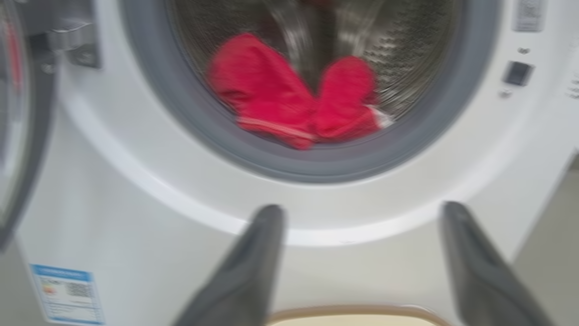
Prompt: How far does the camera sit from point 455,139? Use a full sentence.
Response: In camera coordinates, point 455,139 has a depth of 42.0 cm.

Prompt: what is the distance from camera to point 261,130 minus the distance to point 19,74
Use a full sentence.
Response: The extra depth of point 261,130 over point 19,74 is 24.9 cm.

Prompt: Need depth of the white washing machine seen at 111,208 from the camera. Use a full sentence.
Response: The image puts the white washing machine seen at 111,208 at a depth of 48.1 cm.

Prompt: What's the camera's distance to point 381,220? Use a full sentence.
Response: The distance between the lens and point 381,220 is 48.0 cm.

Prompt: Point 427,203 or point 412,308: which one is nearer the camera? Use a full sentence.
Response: From the camera's viewpoint, the closer of point 427,203 and point 412,308 is point 427,203.

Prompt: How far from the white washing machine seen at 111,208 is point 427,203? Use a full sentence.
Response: Taking depth into account, point 427,203 and the white washing machine seen at 111,208 are 36.5 cm apart.

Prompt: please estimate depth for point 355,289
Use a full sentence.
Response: The image puts point 355,289 at a depth of 52.4 cm.

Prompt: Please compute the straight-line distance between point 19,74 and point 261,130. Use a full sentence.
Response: The distance separating point 19,74 and point 261,130 is roughly 27.4 cm.

